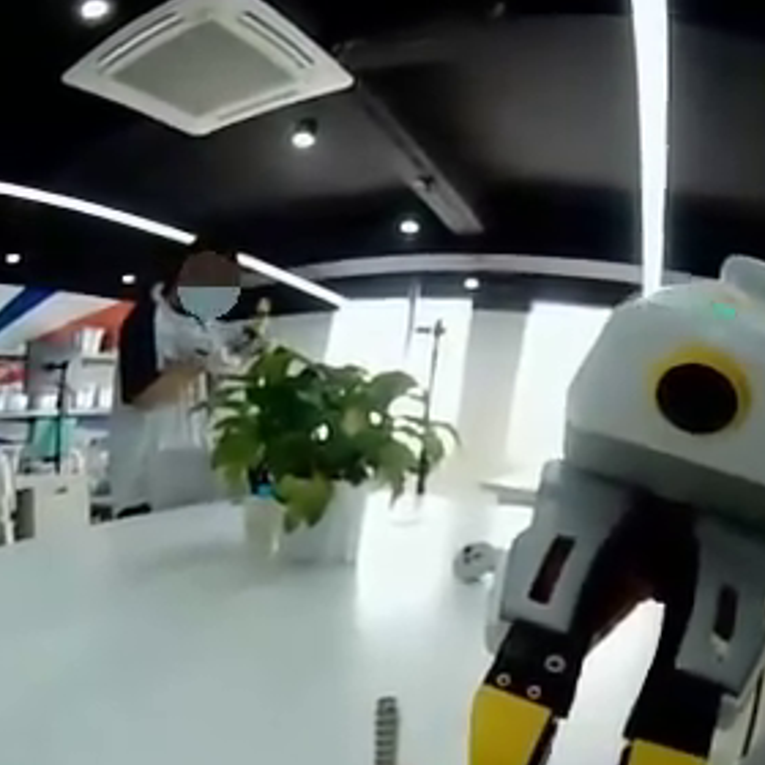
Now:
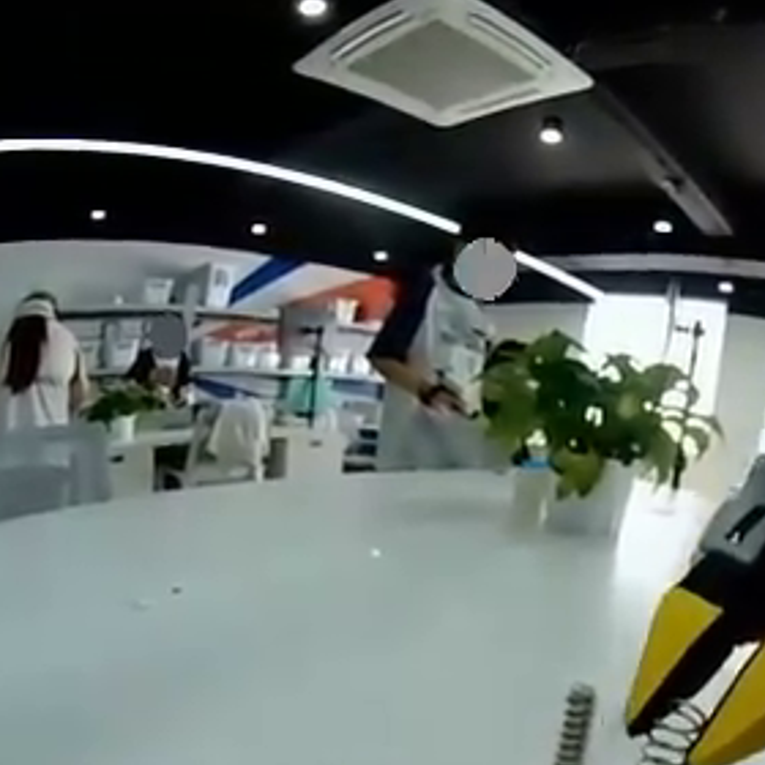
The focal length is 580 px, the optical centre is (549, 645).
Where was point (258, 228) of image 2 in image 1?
[12, 257]
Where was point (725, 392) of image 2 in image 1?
[469, 391]
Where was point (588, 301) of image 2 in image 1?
[333, 309]
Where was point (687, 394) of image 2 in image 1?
[422, 400]
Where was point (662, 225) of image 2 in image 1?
[409, 225]
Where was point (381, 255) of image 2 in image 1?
[128, 278]
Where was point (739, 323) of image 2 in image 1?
[484, 319]
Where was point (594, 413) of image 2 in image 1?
[320, 431]
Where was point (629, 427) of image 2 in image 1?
[355, 443]
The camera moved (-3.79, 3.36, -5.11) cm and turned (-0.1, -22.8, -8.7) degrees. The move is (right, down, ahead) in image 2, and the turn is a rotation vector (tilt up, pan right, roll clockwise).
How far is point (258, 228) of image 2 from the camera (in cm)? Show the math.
In image 1: (12, 257)
Lens distortion: too large to triangulate
Depth ≈ 344.5 cm
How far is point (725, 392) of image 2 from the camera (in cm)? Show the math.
In image 1: (469, 391)
Lens distortion: too large to triangulate
Depth ≈ 462.3 cm
